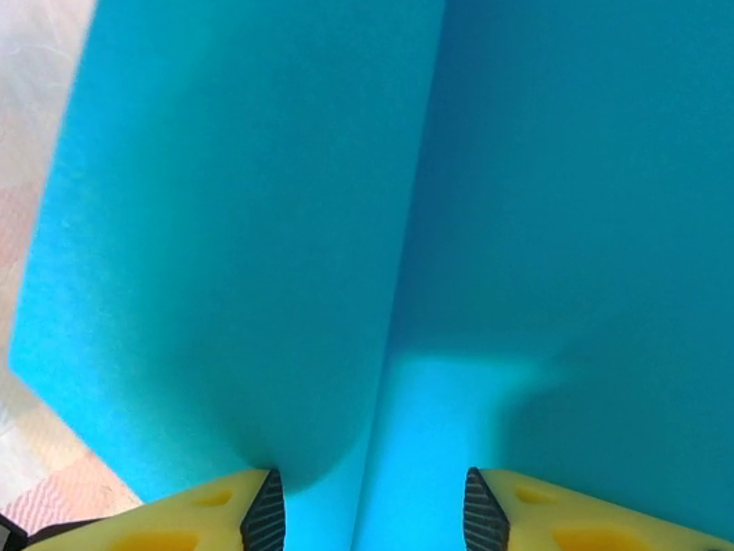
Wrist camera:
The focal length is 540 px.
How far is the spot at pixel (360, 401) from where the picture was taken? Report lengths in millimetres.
The spot at pixel (360, 401) is at a depth of 94 mm.

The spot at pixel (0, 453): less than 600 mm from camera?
Yes.

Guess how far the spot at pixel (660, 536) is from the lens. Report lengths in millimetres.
From the viewpoint of this photo, the spot at pixel (660, 536) is 66 mm away.

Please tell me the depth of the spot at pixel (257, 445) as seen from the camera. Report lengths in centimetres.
Relative to the camera, the spot at pixel (257, 445) sits at a depth of 9.2 cm.

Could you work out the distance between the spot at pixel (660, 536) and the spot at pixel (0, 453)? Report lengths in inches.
A string stretched from the spot at pixel (660, 536) to the spot at pixel (0, 453) would measure 18.4 in.

